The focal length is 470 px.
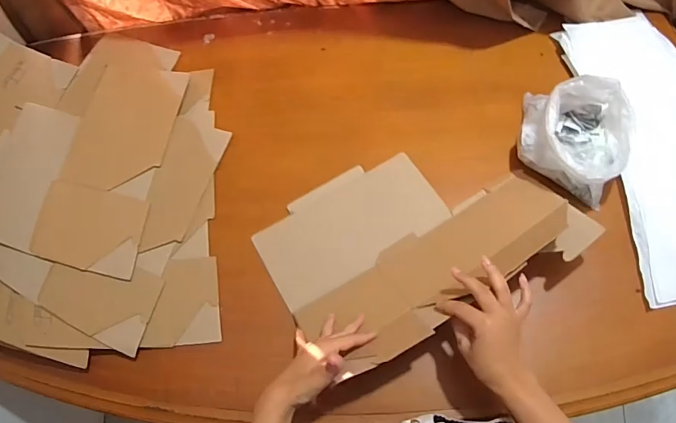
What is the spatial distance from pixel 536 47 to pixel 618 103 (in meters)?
0.24

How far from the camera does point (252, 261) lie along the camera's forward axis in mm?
666

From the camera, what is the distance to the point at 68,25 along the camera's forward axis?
900mm

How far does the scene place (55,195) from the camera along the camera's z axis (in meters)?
0.67

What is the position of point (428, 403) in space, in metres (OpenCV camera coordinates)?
(0.109, 0.252, 0.558)

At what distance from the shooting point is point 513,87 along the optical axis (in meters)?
0.74

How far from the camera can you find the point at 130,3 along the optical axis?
0.88 m

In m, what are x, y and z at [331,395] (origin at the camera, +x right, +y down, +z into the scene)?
(-0.013, 0.244, 0.580)

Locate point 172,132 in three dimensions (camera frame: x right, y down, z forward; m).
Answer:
(-0.284, -0.124, 0.749)

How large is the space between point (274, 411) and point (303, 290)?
219 mm

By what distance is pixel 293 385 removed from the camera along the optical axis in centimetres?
45.5

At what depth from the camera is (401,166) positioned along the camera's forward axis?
27.41 inches

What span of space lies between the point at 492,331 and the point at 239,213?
15.98 inches

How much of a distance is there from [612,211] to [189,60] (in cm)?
78.5

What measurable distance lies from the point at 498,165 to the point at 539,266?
175mm

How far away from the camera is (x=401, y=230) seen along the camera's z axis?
0.66 meters

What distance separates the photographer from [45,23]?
0.89 meters
